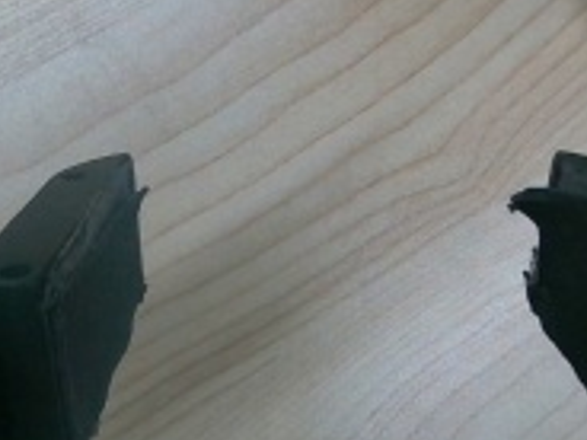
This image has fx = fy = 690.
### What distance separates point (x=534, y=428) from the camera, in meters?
The camera is separated from point (x=534, y=428) by 0.166 m.

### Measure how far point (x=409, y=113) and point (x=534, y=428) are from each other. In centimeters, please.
Between point (x=409, y=113) and point (x=534, y=428), the distance is 8.3 cm.

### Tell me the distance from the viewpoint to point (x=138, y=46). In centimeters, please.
In this image, the depth of point (x=138, y=46) is roughly 16.6 cm.

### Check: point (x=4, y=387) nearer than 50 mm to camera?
Nope.

